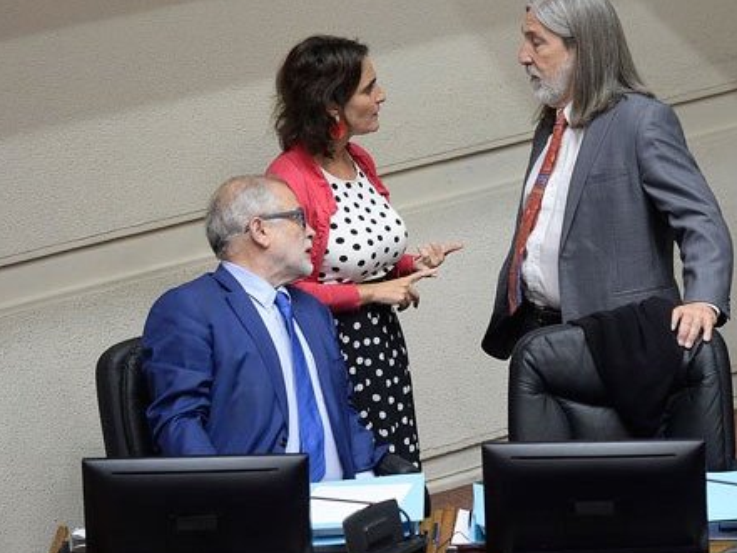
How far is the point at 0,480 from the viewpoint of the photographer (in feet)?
37.3

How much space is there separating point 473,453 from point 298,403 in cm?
470

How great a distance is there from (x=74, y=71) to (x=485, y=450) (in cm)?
469

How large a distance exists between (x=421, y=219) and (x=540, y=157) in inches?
126

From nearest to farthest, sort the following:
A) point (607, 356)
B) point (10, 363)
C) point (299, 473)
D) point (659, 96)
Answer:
point (299, 473) → point (607, 356) → point (10, 363) → point (659, 96)

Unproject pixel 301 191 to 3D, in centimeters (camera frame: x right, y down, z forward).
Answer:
(-17, -21, 994)

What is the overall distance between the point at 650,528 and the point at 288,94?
337 centimetres

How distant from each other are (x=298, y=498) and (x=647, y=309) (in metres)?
1.89

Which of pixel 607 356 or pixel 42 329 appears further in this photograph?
pixel 42 329

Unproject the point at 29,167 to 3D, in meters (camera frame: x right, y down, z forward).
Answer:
(-0.97, -0.31, 11.35)

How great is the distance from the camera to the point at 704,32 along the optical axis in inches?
562

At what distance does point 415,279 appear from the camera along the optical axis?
1009cm

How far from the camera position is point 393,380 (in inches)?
405

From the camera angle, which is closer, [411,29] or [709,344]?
[709,344]

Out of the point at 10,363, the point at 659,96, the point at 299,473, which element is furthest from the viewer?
the point at 659,96

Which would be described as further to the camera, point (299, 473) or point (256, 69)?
point (256, 69)

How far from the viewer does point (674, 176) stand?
9.30 m

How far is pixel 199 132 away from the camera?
11982mm

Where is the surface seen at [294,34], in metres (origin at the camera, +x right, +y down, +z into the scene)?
(-0.23, -0.75, 12.30)

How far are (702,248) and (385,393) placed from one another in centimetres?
138

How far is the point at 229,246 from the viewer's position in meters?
8.92

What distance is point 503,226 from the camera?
1348cm

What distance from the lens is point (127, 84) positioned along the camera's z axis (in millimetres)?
11648
